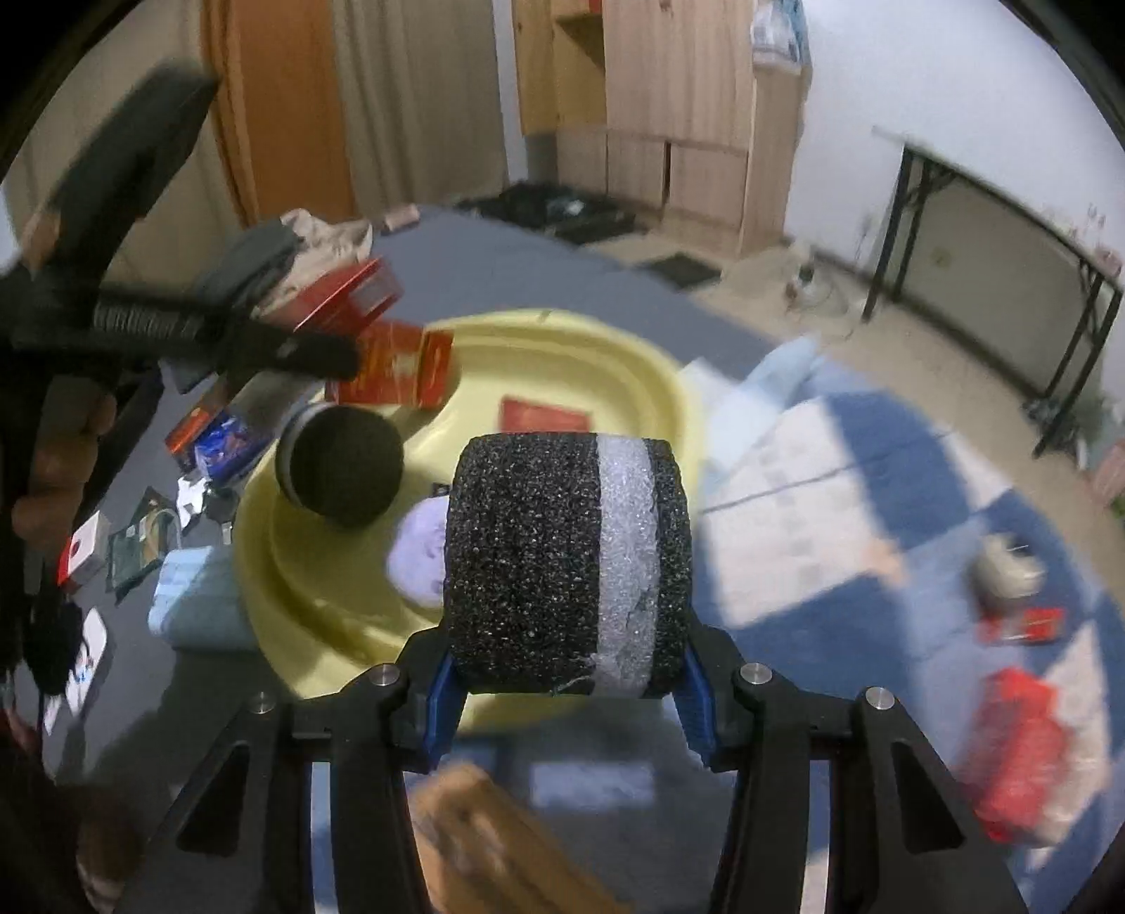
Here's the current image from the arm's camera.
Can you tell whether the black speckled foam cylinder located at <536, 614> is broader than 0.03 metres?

Yes

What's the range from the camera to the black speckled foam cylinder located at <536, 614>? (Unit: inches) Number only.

3.4

